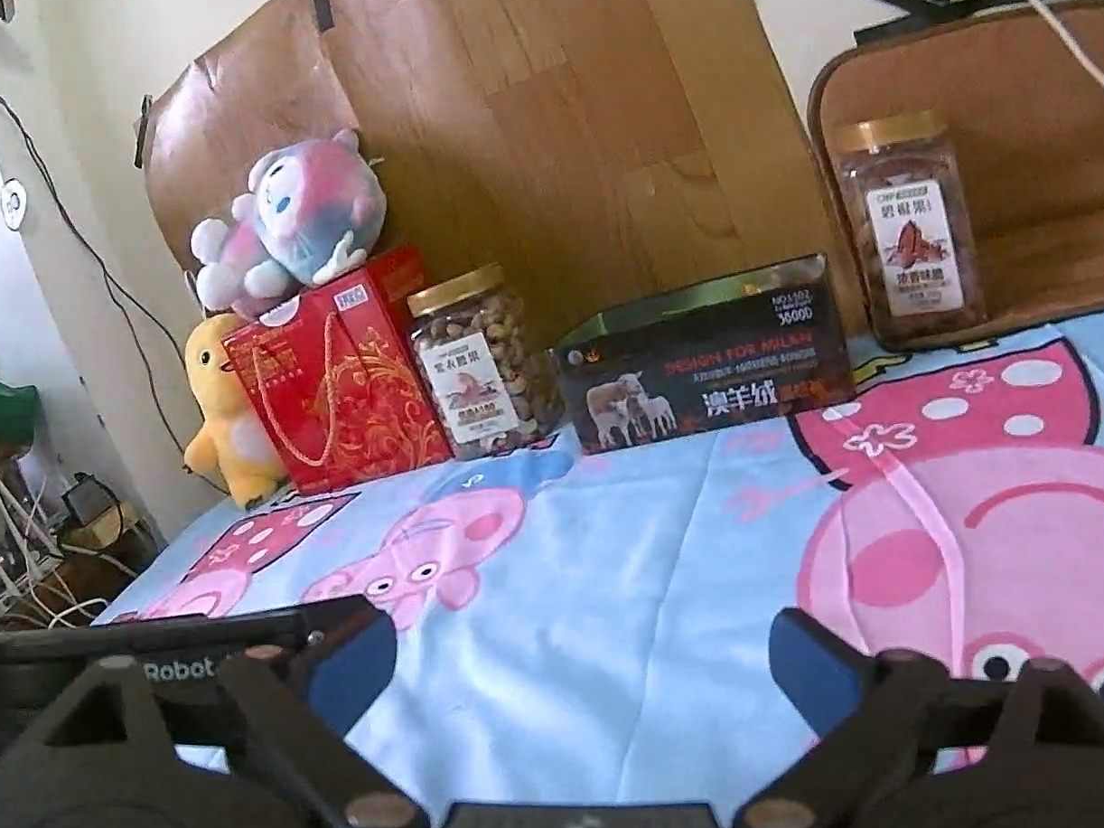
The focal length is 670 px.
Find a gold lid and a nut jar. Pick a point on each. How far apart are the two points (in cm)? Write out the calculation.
Gold lid: at (489, 276), depth ≈ 55.7 cm
Nut jar: at (494, 390), depth ≈ 56.1 cm
Gap in the image plane ≈ 9.8 cm
Depth gap = 56.1 - 55.7 = 0.4 cm
Distance = √(gap in the image plane² + depth gap²) = √(9.8² + 0.4²) = 9.8 cm
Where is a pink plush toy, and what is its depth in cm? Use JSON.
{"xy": [318, 214], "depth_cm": 55.8}
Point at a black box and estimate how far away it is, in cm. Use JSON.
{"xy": [750, 344], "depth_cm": 42.2}
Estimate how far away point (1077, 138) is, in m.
0.421
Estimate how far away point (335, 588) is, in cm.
43.9
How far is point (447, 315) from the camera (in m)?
0.554
